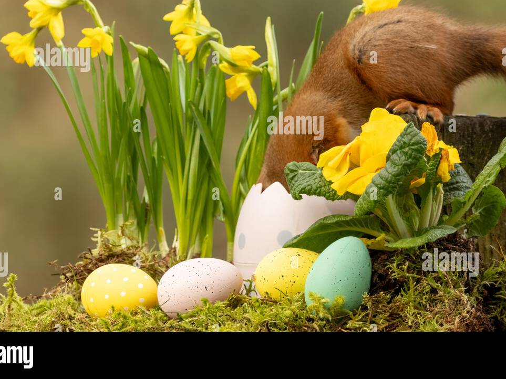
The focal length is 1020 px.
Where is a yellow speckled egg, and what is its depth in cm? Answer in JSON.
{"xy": [117, 290], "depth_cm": 81.2}
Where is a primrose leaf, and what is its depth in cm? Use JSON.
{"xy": [336, 231], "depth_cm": 77.7}
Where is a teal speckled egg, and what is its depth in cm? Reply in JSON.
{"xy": [341, 272], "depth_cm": 71.2}
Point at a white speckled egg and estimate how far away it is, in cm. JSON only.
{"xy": [276, 222], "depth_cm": 88.5}
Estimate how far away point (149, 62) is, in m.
1.01
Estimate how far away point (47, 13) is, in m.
0.99
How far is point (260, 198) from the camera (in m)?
0.91
